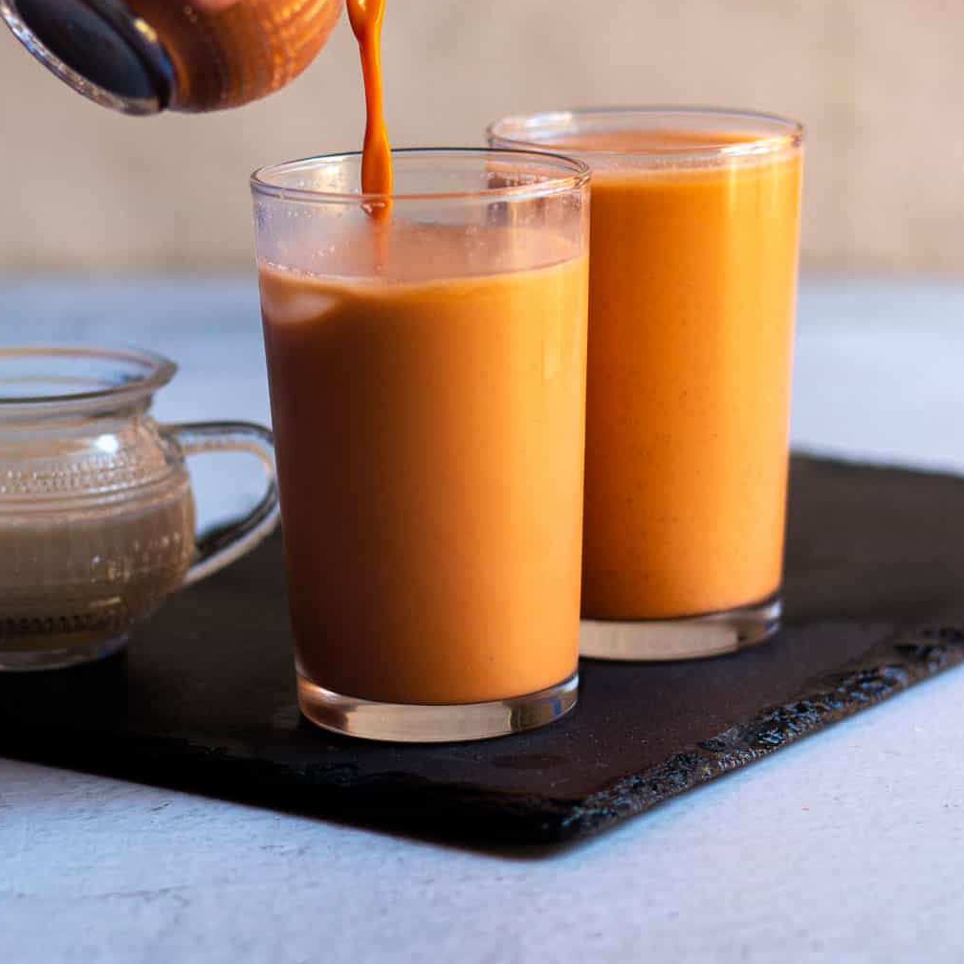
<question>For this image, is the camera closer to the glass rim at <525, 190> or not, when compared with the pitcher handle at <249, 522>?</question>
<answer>yes</answer>
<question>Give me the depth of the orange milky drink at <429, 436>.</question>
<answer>approx. 55.7 cm</answer>
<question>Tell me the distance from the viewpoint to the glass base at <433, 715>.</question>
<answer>approx. 57.1 cm</answer>
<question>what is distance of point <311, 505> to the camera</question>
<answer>approx. 57.1 cm</answer>
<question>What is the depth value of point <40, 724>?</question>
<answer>approx. 58.2 cm</answer>
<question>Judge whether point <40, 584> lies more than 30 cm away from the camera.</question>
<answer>yes</answer>
